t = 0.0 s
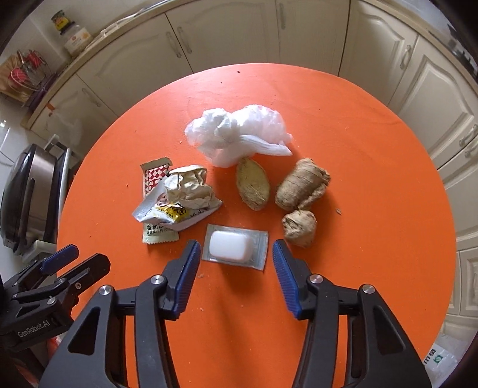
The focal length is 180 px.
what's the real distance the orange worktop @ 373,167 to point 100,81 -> 0.952 m
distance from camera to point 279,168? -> 0.154 m
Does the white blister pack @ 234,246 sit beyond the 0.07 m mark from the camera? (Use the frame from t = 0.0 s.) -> yes
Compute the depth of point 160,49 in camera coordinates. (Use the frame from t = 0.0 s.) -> 0.523 m
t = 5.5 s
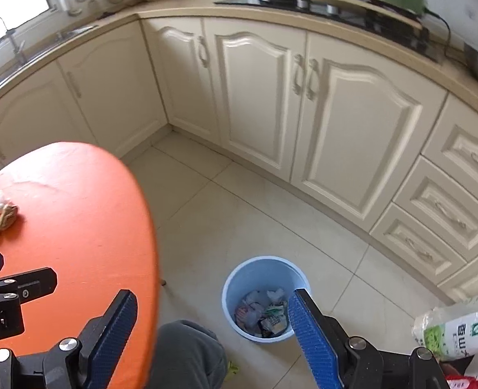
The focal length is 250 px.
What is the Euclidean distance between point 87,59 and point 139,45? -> 0.279 m
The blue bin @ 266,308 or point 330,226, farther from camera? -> point 330,226
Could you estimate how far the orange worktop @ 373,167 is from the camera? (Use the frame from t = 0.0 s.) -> 0.136 m
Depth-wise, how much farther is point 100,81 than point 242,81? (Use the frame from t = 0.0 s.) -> 0.328 m
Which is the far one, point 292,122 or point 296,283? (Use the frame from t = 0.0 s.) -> point 292,122
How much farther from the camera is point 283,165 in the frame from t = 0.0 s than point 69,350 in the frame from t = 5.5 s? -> 0.098 m
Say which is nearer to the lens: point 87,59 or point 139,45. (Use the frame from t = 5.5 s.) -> point 87,59
